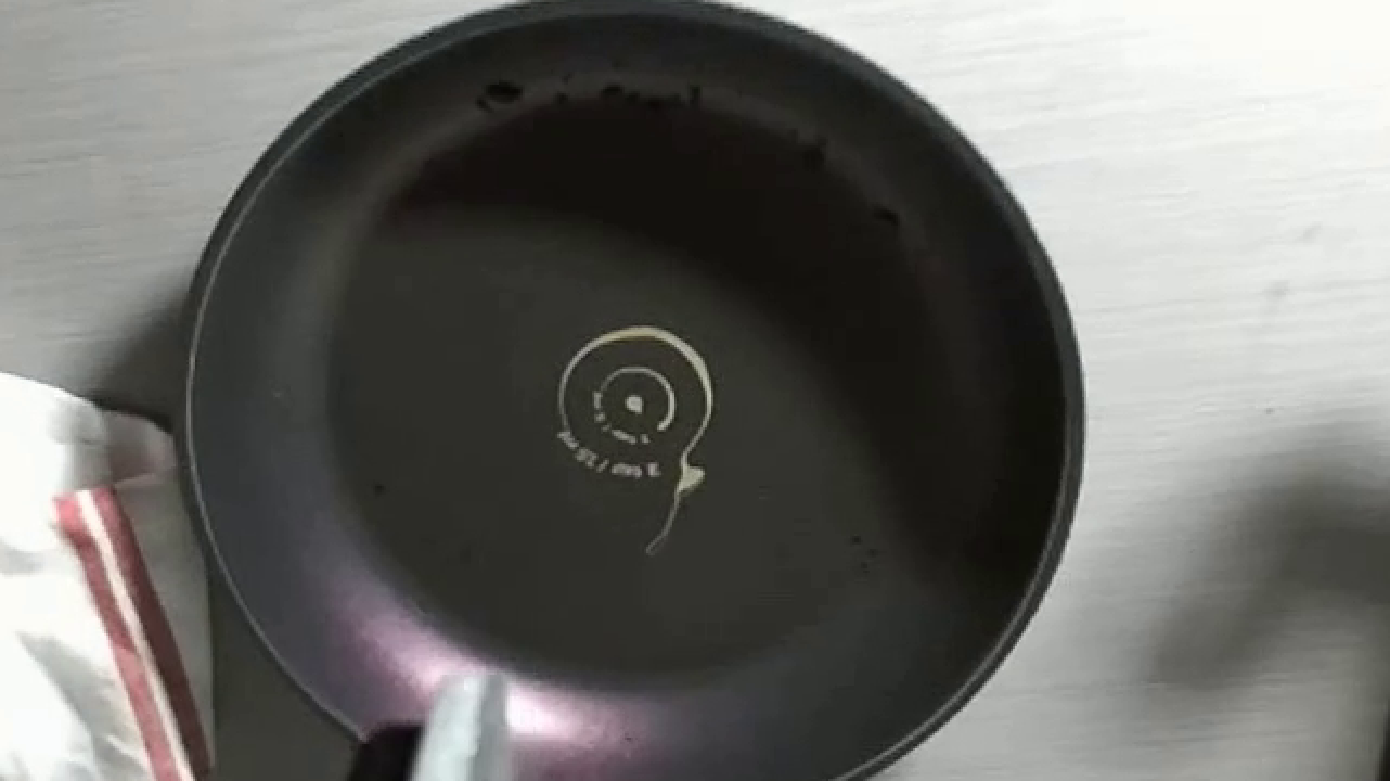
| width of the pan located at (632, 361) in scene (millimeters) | 303 |
